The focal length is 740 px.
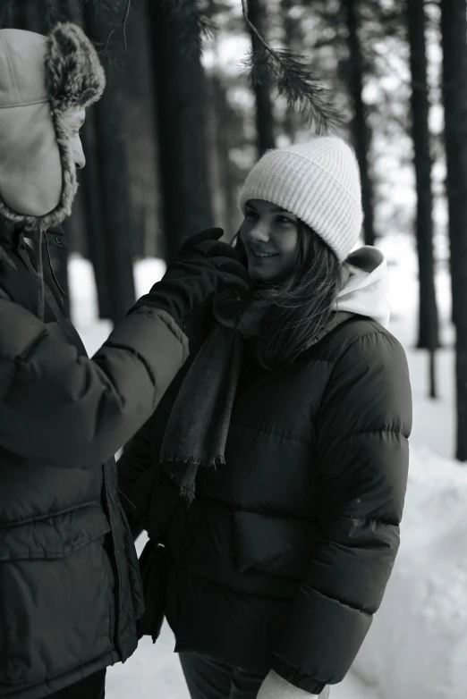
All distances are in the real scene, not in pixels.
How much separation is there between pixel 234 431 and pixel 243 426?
1.5 inches

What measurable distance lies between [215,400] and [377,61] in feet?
37.5

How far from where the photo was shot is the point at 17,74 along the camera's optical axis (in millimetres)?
1619

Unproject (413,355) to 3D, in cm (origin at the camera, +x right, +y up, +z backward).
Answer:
(378, -12, -1542)

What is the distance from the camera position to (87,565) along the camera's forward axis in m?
1.81

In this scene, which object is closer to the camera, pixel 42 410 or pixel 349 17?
pixel 42 410

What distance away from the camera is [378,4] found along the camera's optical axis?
10.4m

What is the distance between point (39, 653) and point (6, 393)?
65 centimetres

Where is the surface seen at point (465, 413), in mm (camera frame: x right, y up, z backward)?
(2468, -680, -7820)

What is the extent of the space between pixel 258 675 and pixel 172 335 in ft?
3.82

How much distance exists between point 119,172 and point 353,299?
11332mm

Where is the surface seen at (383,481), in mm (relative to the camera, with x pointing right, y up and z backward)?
(413, -363, -2025)

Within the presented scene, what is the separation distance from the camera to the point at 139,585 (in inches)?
81.7

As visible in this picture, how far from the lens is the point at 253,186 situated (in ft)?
7.96

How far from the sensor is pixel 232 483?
7.26ft

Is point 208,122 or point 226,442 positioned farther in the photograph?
point 208,122

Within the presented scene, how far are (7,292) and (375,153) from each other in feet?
60.4

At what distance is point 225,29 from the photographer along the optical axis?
12.8 meters

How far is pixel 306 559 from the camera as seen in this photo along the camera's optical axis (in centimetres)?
217

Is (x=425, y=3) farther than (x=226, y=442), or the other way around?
(x=425, y=3)

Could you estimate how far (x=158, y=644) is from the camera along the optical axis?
418 centimetres

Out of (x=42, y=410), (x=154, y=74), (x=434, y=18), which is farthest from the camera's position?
(x=434, y=18)

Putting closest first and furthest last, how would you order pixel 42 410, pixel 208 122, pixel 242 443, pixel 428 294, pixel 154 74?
pixel 42 410 < pixel 242 443 < pixel 154 74 < pixel 428 294 < pixel 208 122
